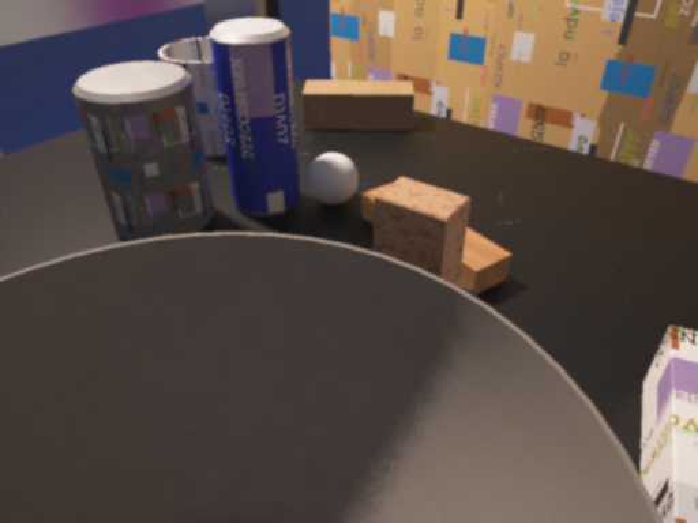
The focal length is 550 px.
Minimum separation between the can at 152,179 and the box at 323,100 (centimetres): 16.2 cm
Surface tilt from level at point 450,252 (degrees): 90 deg
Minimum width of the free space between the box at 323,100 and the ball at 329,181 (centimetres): 12.5 cm
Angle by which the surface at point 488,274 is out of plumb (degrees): 1 deg
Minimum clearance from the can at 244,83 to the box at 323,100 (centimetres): 12.2 cm
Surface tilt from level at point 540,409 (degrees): 79 deg
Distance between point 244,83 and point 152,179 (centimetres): 8.7 cm
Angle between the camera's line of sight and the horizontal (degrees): 36 deg
